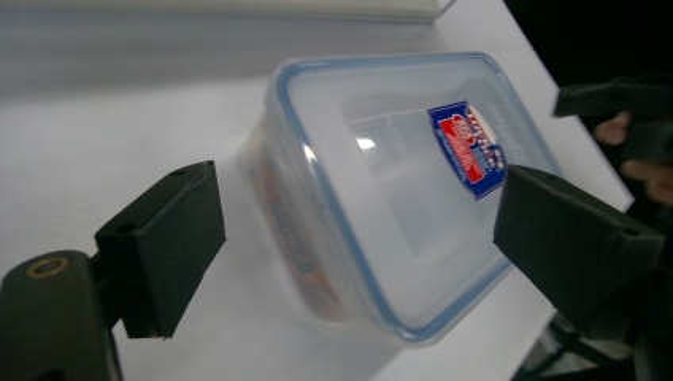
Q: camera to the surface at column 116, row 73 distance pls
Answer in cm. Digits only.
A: 17.1
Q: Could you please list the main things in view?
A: Lidded plastic container, white table, black gripper jaws, part of a hand
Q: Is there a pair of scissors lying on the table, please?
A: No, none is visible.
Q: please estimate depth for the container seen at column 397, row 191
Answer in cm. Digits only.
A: 14.6
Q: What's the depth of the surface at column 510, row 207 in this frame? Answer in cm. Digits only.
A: 9.7
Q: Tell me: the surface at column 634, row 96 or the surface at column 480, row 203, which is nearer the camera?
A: surface at column 480, row 203
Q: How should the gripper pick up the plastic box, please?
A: Grip opposite sides gently and keep it level
